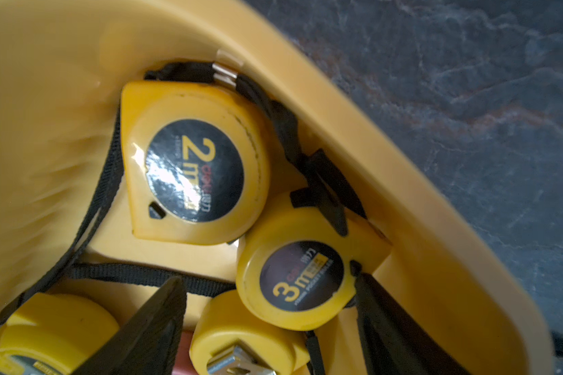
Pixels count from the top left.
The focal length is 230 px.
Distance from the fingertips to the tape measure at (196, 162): 6 cm.
